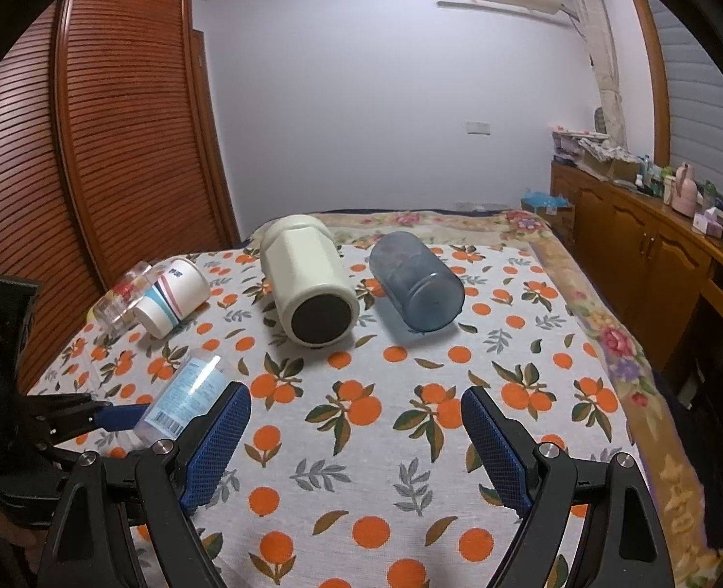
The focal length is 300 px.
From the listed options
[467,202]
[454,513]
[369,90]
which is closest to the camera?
[454,513]

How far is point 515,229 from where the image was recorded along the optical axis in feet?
3.723

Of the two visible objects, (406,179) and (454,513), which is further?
(406,179)

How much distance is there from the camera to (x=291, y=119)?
6.160 feet

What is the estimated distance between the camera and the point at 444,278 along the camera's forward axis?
0.245 meters

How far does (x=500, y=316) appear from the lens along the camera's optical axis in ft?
0.927

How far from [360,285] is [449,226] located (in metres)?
0.996

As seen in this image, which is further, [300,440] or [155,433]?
[300,440]

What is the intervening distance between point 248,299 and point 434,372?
0.781ft

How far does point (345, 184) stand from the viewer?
2.120m

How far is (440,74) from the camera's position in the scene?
157.6cm

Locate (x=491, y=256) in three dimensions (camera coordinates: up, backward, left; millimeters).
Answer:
(54, -396, -186)

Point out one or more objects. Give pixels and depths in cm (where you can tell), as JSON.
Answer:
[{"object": "blue translucent cup", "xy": [417, 286], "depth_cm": 24.6}, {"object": "patterned glass", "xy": [120, 295]}, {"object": "striped paper cup", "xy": [171, 295], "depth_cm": 28.8}, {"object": "slatted wardrobe", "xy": [97, 152]}, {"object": "cream jar", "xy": [308, 283], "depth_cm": 23.4}, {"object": "wooden cabinet", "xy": [655, 244]}]

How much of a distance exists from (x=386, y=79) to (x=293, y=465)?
2.175 m

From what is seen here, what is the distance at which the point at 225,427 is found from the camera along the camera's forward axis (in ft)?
0.285

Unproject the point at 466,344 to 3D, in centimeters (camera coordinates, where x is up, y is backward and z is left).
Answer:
(-4.5, -25.5, -9.5)

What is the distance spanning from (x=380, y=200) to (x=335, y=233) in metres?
1.029

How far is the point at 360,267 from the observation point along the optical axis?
1.292 ft
